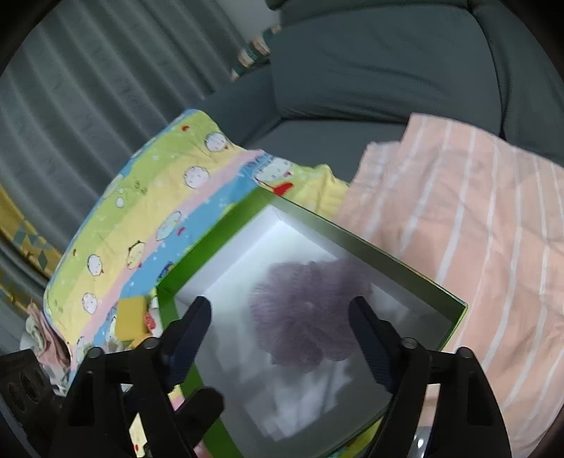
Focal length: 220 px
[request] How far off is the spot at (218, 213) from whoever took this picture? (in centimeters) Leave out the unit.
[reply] 43.2
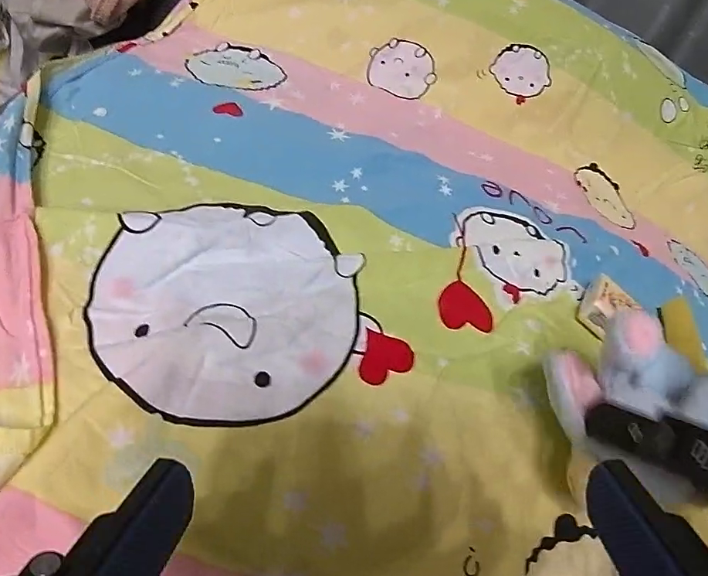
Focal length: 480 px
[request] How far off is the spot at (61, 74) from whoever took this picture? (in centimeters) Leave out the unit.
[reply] 30.0
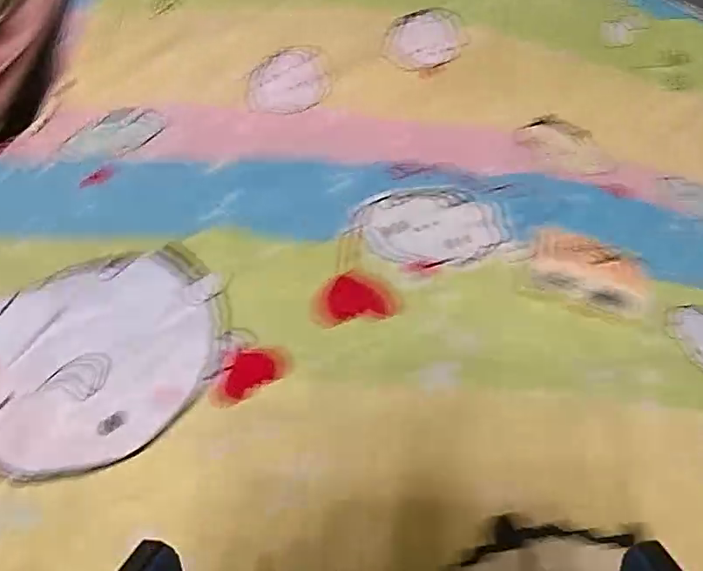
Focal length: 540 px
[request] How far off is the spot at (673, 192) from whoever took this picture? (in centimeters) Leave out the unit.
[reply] 46.1
